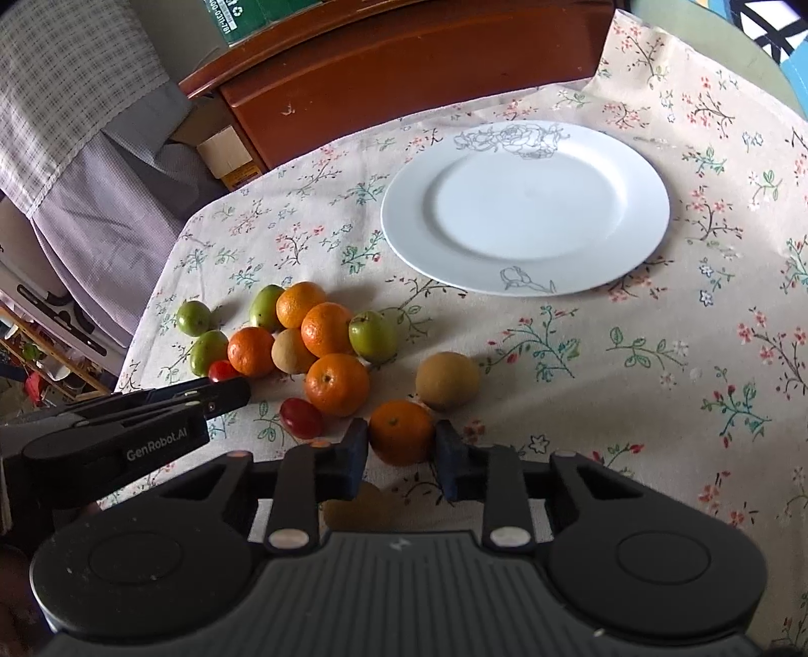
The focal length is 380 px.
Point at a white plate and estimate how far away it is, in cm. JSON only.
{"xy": [509, 208], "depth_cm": 23.7}
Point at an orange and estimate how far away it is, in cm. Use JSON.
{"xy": [338, 382], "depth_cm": 17.9}
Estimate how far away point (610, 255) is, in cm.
18.2
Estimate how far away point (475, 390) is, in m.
0.169
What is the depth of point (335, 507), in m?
0.136
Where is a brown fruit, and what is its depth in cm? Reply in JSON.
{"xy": [447, 379], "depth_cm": 16.3}
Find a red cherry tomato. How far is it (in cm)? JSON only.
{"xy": [301, 418], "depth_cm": 18.4}
